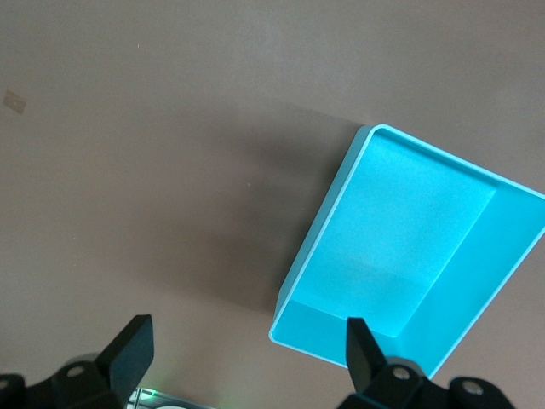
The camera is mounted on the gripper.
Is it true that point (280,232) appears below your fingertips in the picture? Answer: No
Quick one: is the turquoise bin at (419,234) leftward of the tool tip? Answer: No
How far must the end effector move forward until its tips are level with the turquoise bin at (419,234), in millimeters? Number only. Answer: 330
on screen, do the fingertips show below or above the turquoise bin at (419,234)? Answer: Below
